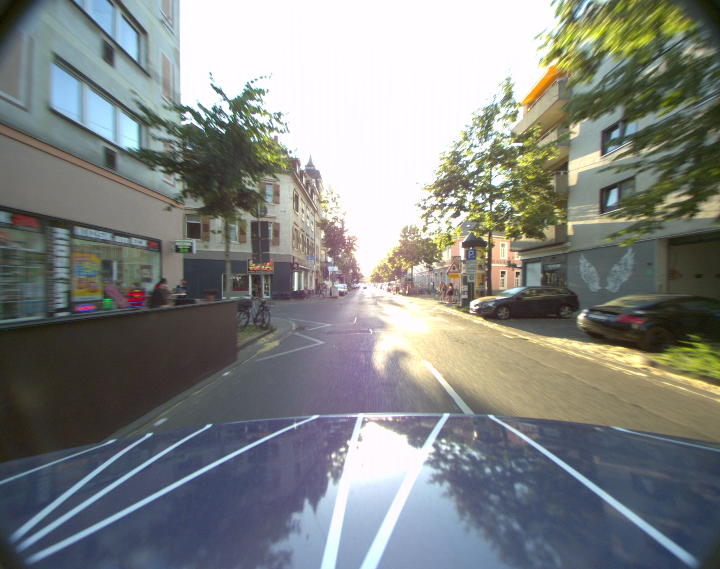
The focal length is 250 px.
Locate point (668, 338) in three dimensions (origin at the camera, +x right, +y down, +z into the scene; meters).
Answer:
(7.05, 1.18, 5.81)

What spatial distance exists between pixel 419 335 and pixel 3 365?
8.01 metres

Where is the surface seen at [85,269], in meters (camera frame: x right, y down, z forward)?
(-7.00, -0.46, 6.42)

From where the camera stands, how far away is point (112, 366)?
267 cm

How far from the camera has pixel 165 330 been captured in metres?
3.39

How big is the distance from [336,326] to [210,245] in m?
17.0

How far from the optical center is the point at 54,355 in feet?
7.15

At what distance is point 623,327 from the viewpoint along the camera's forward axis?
6.09 m

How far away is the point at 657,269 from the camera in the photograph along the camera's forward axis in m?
10.5

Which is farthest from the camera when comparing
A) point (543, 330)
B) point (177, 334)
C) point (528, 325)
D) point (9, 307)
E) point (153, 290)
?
point (528, 325)

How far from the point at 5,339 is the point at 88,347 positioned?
5.02 meters

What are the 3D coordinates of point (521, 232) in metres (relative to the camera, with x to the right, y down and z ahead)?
(7.68, -2.61, 12.15)

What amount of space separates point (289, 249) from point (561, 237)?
20701mm

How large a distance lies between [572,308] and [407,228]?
93.5ft

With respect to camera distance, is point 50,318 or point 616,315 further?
point 616,315

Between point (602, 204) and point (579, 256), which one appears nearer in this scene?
point (602, 204)

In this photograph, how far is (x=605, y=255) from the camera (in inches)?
504

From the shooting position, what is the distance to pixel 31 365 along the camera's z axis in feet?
6.61

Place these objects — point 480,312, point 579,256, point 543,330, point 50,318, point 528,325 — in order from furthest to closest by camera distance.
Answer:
point 579,256
point 480,312
point 528,325
point 543,330
point 50,318

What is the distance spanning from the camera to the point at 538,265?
18.1m

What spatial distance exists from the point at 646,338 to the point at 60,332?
1358cm

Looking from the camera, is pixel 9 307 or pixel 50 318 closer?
pixel 9 307

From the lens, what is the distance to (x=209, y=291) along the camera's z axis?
2134 centimetres
